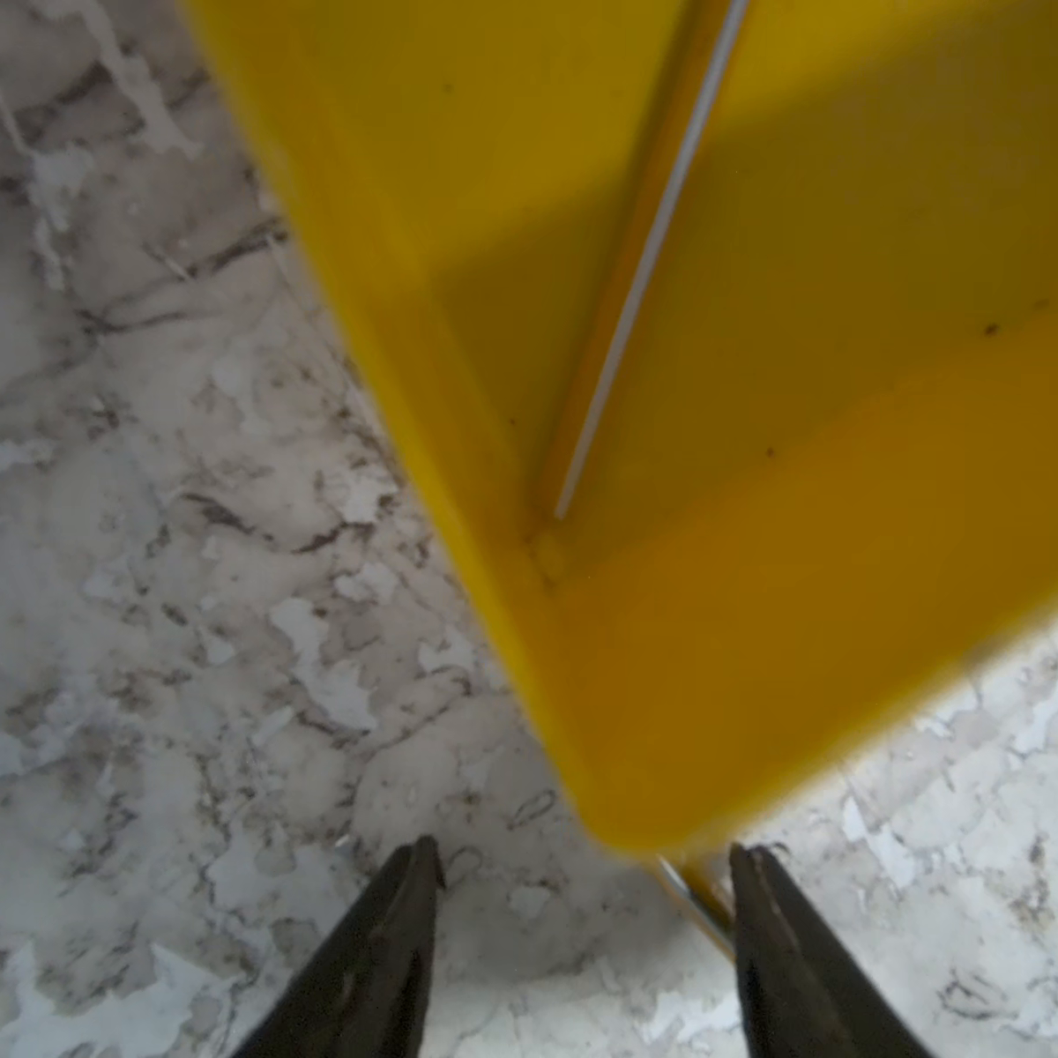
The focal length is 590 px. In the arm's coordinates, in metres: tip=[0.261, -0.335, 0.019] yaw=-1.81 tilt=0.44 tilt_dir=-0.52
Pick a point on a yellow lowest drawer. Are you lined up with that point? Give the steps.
Yellow lowest drawer: pixel (1037, 270)
Where the gripper would land: (574, 857)
Gap right in the picture ~ 0.075 m
Gap up in the picture ~ 0.091 m
Picture right, in the arm's axes = (cos(yaw), sin(yaw)) = (cos(-1.81), sin(-1.81)) = (-0.237, -0.972)
Picture up, in the arm's axes = (-sin(yaw), cos(yaw)) = (0.972, -0.237)
Move = gap right * picture right + gap up * picture up = 0.075 * (-0.237, -0.972) + 0.091 * (0.972, -0.237) = (0.071, -0.094) m
Target = tip + move = (0.261, -0.335) + (0.071, -0.094) = (0.332, -0.429) m
Length of the move = sqrt(0.071**2 + (-0.094)**2) = 0.118 m
Lined up (within 0.02 m)? 0.118 >= 0.02, so no
